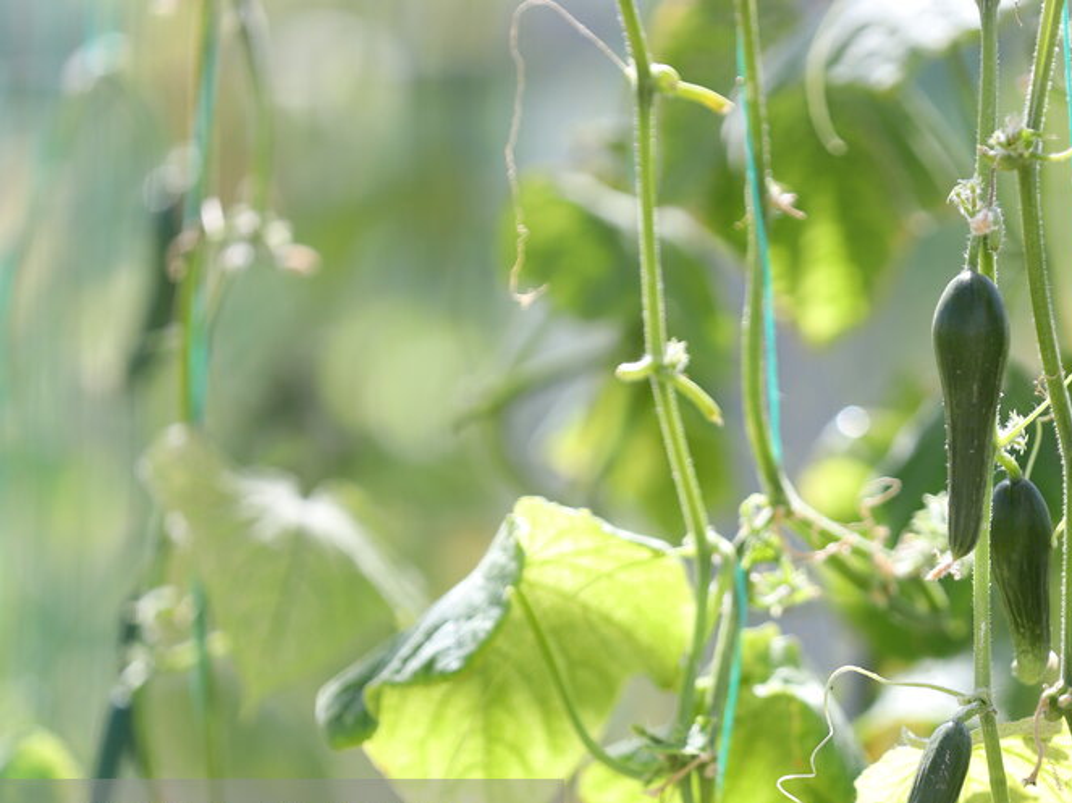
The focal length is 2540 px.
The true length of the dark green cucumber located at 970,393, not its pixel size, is 10.9cm.
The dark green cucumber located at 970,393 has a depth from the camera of 97.0cm.
